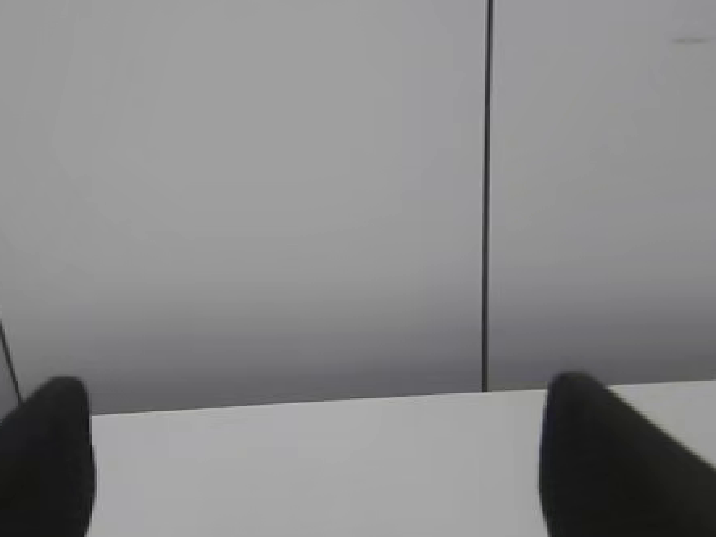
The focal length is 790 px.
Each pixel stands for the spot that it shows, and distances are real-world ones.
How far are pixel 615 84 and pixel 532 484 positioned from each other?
0.284 meters

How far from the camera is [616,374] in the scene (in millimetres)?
685

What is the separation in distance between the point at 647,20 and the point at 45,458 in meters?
0.554

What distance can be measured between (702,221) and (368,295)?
260mm

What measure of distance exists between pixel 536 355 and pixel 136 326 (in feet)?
1.081

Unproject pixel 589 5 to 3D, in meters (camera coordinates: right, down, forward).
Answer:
(0.160, -0.182, 0.552)

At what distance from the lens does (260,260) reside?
0.635 m

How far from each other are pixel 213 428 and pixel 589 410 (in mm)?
476

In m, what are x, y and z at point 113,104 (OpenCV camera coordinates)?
(-0.183, -0.123, 0.575)

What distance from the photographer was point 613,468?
3.91 inches

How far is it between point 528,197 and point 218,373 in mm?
291

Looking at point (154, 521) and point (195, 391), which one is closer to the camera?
point (154, 521)

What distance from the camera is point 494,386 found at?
2.276ft

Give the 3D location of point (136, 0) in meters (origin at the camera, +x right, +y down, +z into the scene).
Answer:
(-0.157, -0.190, 0.542)

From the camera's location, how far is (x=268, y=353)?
0.665m

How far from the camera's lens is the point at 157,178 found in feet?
1.977

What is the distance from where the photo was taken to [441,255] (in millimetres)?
635

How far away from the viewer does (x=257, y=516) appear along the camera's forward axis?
48.0 cm

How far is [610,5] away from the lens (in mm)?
552
